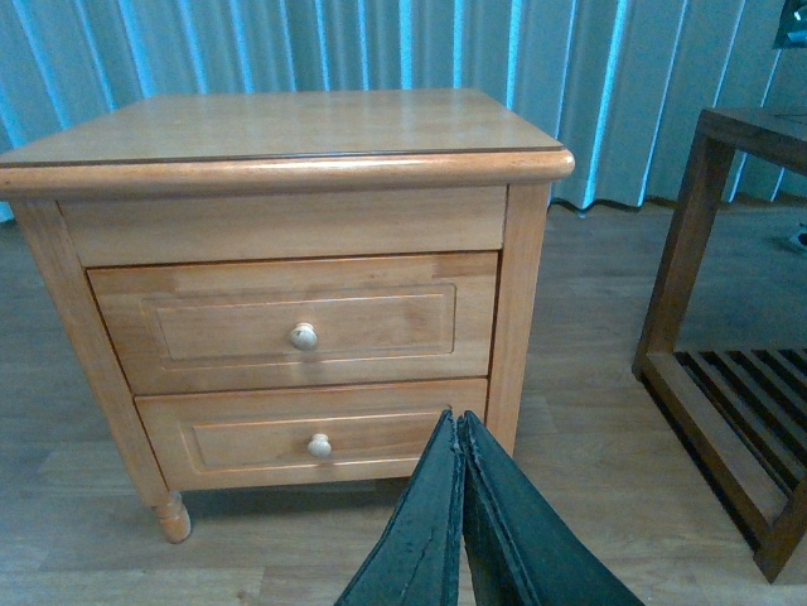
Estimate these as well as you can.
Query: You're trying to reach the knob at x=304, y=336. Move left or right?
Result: Looks like left.
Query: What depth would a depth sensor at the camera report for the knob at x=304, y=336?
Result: Approximately 468 millimeters.
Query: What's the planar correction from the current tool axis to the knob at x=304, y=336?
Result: Move the gripper 103 millimeters to the left and 187 millimeters down.
